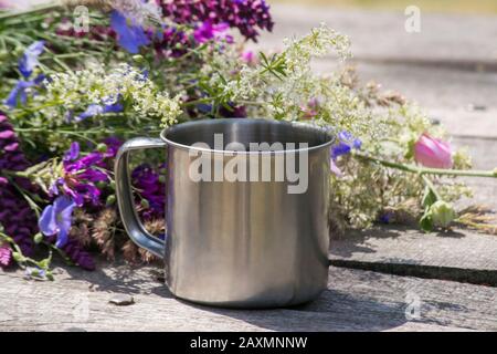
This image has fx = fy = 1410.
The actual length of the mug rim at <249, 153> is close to 8.0 cm.
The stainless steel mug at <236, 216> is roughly 9.1 cm across.
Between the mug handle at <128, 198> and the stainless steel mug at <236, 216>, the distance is 7.3 cm.
